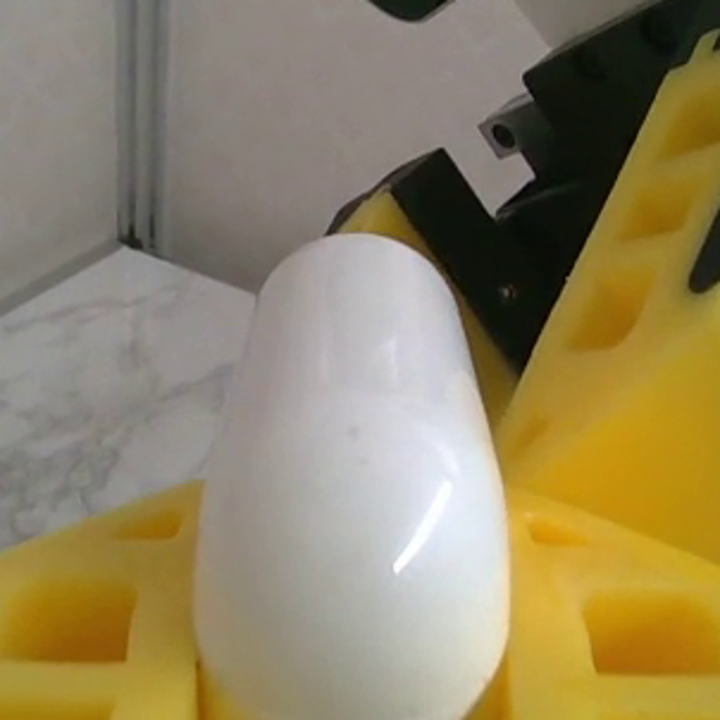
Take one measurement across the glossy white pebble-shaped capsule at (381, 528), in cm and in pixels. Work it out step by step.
Actual size ≈ 2.1 cm
Edge pixels: (199, 528), (506, 528)
Size in the image = 506 - 199 = 307 px
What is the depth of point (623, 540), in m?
0.07
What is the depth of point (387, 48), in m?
0.77
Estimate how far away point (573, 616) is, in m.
0.06
